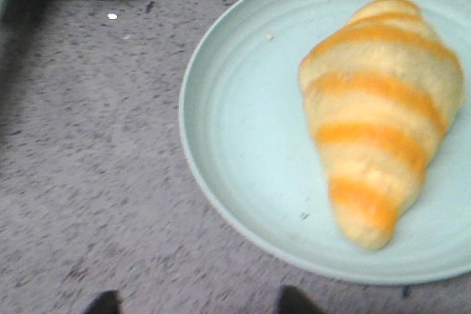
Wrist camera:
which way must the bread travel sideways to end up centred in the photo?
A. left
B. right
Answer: A.
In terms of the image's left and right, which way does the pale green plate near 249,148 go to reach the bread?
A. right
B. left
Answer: A.
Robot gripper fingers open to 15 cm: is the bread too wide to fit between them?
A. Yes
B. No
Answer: B.
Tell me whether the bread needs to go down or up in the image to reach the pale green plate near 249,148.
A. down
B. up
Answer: A.
